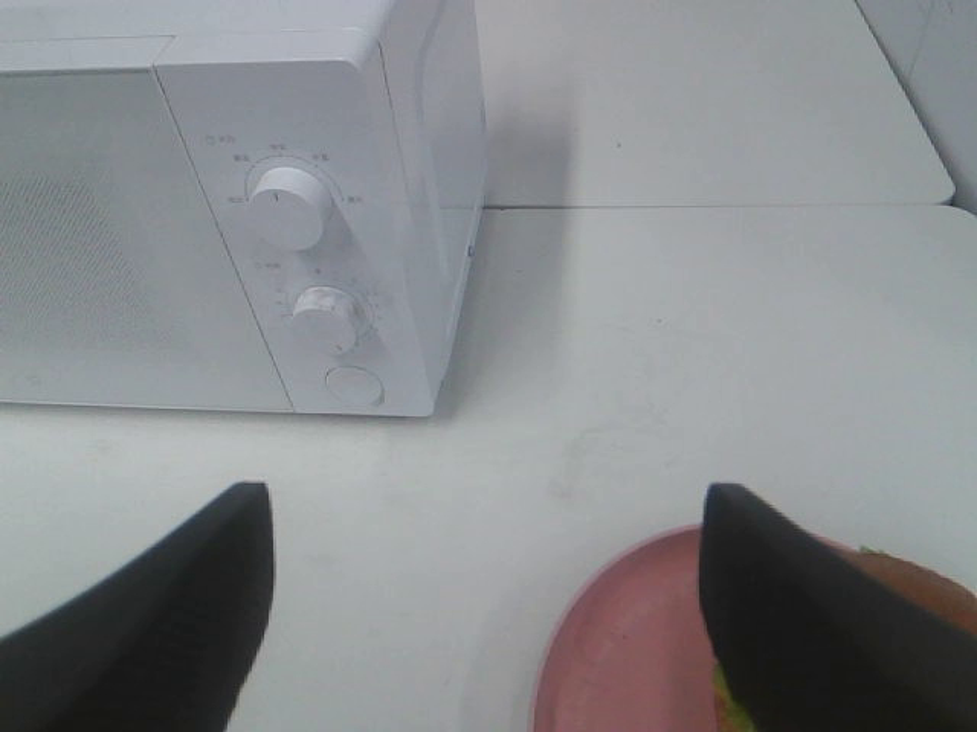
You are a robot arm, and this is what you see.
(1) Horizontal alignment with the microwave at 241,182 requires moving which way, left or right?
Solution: left
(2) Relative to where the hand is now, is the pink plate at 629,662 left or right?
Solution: right
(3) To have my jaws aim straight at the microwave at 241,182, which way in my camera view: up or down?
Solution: up
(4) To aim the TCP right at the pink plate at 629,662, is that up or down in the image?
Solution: down
